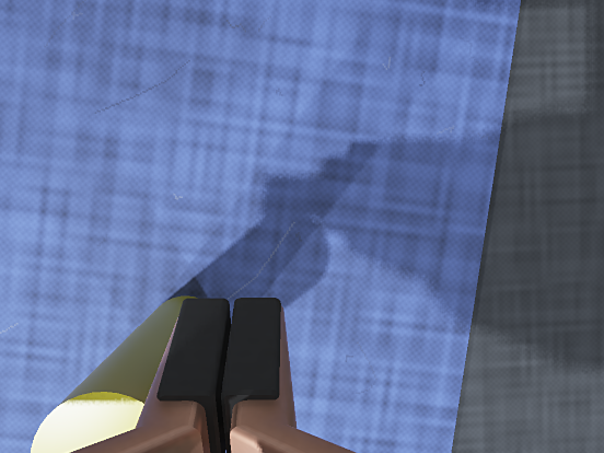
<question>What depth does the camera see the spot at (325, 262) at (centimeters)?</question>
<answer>Approximately 19 centimeters.</answer>
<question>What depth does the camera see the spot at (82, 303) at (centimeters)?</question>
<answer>Approximately 19 centimeters.</answer>
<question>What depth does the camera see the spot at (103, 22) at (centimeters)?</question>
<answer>Approximately 18 centimeters.</answer>
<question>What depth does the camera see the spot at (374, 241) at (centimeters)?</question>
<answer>Approximately 19 centimeters.</answer>
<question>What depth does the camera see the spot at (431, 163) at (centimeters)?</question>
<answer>Approximately 19 centimeters.</answer>
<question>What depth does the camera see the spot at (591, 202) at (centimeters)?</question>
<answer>Approximately 19 centimeters.</answer>
